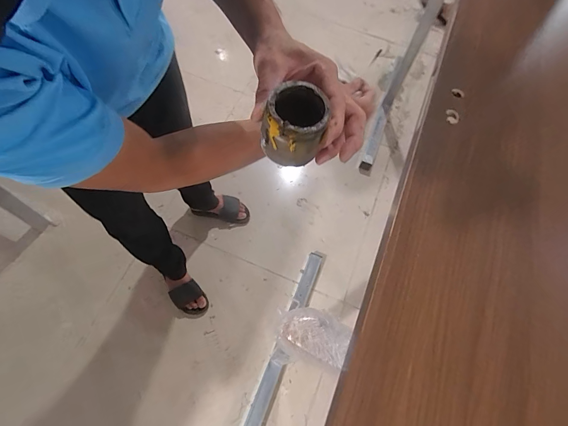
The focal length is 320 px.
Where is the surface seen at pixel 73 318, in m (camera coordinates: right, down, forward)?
(-0.786, 0.393, 1.186)

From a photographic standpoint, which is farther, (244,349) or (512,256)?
(244,349)

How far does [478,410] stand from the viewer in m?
0.367

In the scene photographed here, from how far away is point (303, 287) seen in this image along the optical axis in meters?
1.248

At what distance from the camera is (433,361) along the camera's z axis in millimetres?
386

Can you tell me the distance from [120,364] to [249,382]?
46.0 centimetres

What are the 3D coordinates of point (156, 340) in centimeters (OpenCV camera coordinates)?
(-46.0, 46.2, 114.8)

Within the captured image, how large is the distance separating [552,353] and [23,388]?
1466 mm

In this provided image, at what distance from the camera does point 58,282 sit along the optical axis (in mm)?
1241

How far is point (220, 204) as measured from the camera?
4.355 feet

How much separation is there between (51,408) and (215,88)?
1.544 meters

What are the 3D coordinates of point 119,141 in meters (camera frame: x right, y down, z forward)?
(-0.165, -0.071, 0.318)

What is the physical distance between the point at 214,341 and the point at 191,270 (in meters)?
0.280

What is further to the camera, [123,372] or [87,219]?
[87,219]

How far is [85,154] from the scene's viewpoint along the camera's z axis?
11.82 inches

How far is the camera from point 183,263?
116.7 centimetres

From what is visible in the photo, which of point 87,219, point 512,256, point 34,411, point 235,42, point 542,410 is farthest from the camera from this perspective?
point 235,42

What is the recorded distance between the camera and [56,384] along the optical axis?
42.91 inches

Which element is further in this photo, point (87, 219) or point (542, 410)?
point (87, 219)

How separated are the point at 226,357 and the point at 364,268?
0.626 m

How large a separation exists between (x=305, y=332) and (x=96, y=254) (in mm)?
1145

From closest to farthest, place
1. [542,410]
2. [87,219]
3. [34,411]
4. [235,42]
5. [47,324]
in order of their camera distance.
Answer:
[542,410]
[34,411]
[47,324]
[87,219]
[235,42]

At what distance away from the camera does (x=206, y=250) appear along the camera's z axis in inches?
50.91
